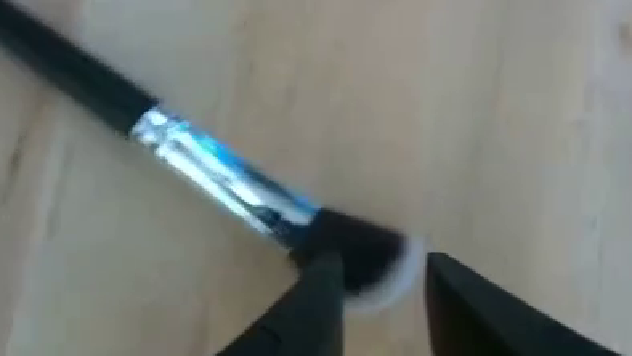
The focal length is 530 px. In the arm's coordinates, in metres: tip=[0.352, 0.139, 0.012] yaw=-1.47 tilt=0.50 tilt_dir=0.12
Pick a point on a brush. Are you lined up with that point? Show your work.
Brush: at (308, 228)
Going straight down, the gripper lands at: (388, 277)
Error right in the image: about -0.019 m
Error up in the image: about 0.011 m
Image right, in the arm's axes = (cos(yaw), sin(yaw)) = (cos(-1.47), sin(-1.47)) = (0.101, -0.995)
Image up, in the arm's axes = (-sin(yaw), cos(yaw)) = (0.995, 0.101)
Move = error right * image right + error up * image up = -0.019 * (0.101, -0.995) + 0.011 * (0.995, 0.101) = (0.009, 0.020) m
Target = tip + move = (0.352, 0.139) + (0.009, 0.020) = (0.361, 0.159) m
Length of the move = sqrt(0.009^2 + 0.020^2) = 0.022 m
Lined up (within 0.02 m)? 0.022 >= 0.02, so no
